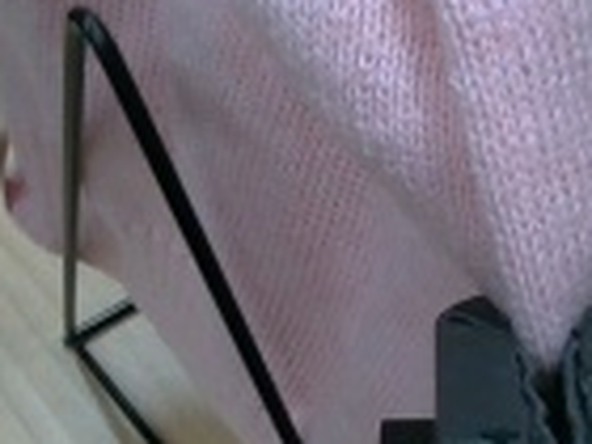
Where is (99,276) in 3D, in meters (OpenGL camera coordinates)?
(-0.067, -0.020, -0.337)

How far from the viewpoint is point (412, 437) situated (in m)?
0.092

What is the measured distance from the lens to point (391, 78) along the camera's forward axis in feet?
0.314

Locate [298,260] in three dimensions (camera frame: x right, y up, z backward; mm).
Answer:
(1, -7, -163)

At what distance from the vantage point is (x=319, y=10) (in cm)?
9.8

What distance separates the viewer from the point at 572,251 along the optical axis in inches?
3.79

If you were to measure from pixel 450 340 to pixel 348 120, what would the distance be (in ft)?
0.084

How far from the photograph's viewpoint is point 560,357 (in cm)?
9.9

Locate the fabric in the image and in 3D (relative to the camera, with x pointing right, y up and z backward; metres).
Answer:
(408,40), at (0.012, 0.018, -0.094)

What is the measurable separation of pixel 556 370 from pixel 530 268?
1.3cm

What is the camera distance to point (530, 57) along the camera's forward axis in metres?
0.090

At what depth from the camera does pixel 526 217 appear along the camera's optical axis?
0.094m

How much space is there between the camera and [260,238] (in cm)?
16.7

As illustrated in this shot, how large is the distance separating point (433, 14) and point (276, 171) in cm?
6.5
